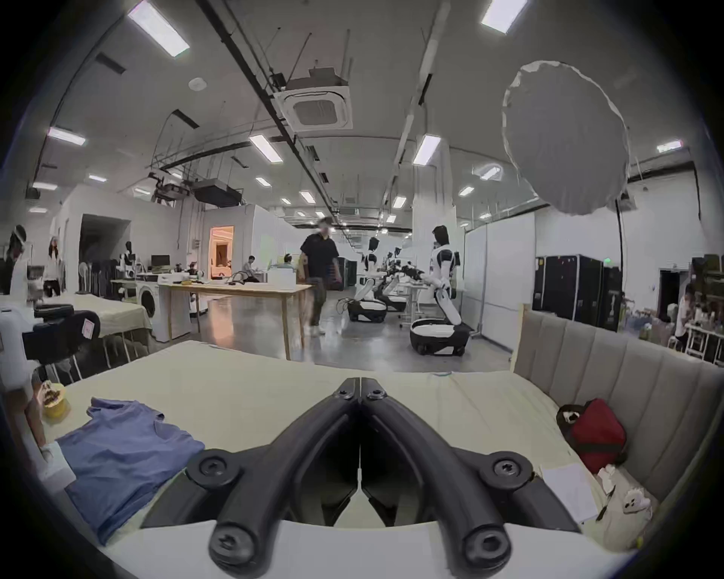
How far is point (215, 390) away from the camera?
656 mm

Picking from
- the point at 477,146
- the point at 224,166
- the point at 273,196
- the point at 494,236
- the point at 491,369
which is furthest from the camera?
the point at 273,196

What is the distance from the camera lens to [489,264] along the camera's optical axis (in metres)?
2.875

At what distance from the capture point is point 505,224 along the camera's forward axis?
244.7cm

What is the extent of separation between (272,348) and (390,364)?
1372 millimetres

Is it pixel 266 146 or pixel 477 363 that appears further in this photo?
pixel 266 146

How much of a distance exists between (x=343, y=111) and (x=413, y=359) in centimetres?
344.8

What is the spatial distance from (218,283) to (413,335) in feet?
7.472

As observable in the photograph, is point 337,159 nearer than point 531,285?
No

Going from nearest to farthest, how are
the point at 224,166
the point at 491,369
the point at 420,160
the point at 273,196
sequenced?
the point at 491,369 → the point at 420,160 → the point at 224,166 → the point at 273,196

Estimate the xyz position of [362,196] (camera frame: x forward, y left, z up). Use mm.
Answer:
(8451, -20, 3951)

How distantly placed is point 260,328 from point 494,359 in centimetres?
334.2

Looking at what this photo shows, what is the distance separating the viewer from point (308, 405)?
68.7 centimetres

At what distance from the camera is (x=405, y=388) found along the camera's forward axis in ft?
2.800

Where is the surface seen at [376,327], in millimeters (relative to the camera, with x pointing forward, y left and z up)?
(3573, -237, -636)

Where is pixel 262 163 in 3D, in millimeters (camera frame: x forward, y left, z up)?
(6628, 3762, 4781)

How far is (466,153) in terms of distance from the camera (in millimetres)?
5535

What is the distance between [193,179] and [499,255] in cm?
871.6

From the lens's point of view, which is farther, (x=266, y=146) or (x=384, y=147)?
(x=384, y=147)

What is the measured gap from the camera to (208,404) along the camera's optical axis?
1.850 ft

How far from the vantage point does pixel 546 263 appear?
3159 mm

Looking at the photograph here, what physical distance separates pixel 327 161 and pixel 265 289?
689.0 cm

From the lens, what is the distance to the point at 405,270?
2.315 meters
